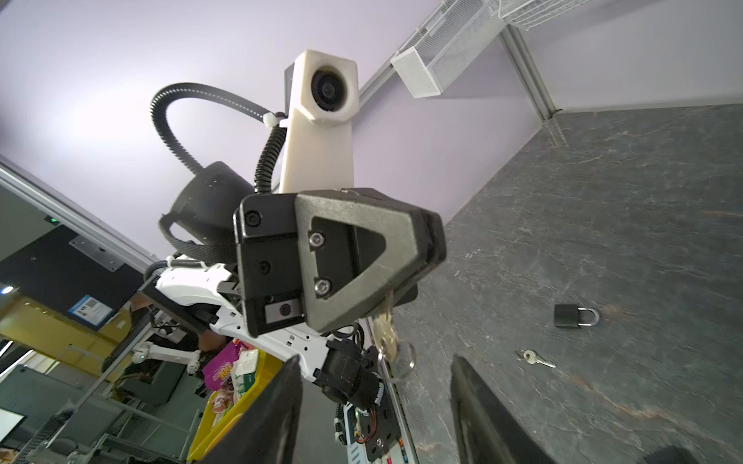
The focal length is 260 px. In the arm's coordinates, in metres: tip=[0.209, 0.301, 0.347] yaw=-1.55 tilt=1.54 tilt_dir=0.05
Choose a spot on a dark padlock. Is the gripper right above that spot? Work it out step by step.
Dark padlock: pixel (566, 311)
Where the gripper would land: below the picture
Gap right in the picture: about 0.075 m
Gap up in the picture: about 0.207 m
Picture right, in the arm's axes = (cos(yaw), sin(yaw)) = (cos(-1.55), sin(-1.55)) = (0.021, -1.000)
Picture up, in the arm's axes = (-sin(yaw), cos(yaw)) = (1.000, 0.021)
Move = gap right * picture right + gap up * picture up = 0.075 * (0.021, -1.000) + 0.207 * (1.000, 0.021) = (0.209, -0.071) m
Goal = tip + move = (0.209, 0.301) + (0.209, -0.071) = (0.418, 0.230) m
Distance to move = sqrt(0.209^2 + (-0.071)^2) = 0.221 m
Lined up (within 0.02 m)? 0.221 >= 0.02, so no
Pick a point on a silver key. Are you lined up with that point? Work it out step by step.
Silver key: pixel (532, 358)
Where the gripper would land: below the picture
Gap right in the picture: about 0.003 m
Gap up in the picture: about 0.178 m
Picture right, in the arm's axes = (cos(yaw), sin(yaw)) = (cos(-1.55), sin(-1.55)) = (0.021, -1.000)
Picture up, in the arm's axes = (-sin(yaw), cos(yaw)) = (1.000, 0.021)
Move = gap right * picture right + gap up * picture up = 0.003 * (0.021, -1.000) + 0.178 * (1.000, 0.021) = (0.178, 0.001) m
Goal = tip + move = (0.209, 0.301) + (0.178, 0.001) = (0.387, 0.302) m
Distance to move = sqrt(0.178^2 + 0.001^2) = 0.178 m
Lined up (within 0.02 m)? 0.178 >= 0.02, so no
